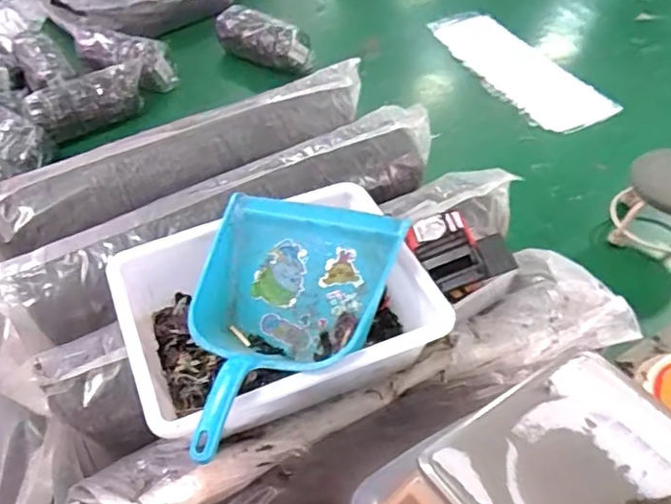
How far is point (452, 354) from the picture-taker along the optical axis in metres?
0.73

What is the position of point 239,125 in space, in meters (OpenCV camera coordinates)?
(-0.172, -0.221, 1.057)

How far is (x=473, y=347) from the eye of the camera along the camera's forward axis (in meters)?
0.75

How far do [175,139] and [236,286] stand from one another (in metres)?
0.41

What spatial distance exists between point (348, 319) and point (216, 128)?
0.51m

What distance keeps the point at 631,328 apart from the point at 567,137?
1671 millimetres

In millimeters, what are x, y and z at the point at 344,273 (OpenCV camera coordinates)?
(9, 27, 713)

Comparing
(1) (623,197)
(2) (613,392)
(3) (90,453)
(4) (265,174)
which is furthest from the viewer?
(1) (623,197)

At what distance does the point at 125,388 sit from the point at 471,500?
0.44 m

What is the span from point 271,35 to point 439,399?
82.54 inches

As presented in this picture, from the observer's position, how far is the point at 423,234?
31.75 inches

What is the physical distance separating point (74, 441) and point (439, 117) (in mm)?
1903

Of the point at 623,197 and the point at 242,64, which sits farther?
the point at 242,64

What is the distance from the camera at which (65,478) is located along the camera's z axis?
26.08 inches

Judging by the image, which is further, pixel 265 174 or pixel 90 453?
pixel 265 174

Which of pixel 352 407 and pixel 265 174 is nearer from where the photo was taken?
pixel 352 407

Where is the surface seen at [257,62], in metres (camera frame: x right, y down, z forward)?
(-0.337, -0.788, 2.563)

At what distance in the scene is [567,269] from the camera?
2.737 ft

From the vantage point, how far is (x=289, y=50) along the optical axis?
97.52 inches

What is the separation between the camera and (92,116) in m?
2.37

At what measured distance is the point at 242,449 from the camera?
0.65 metres

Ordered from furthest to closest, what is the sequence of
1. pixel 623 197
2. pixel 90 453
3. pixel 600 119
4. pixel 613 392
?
pixel 600 119 → pixel 623 197 → pixel 90 453 → pixel 613 392

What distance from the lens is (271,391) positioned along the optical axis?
1.959 ft
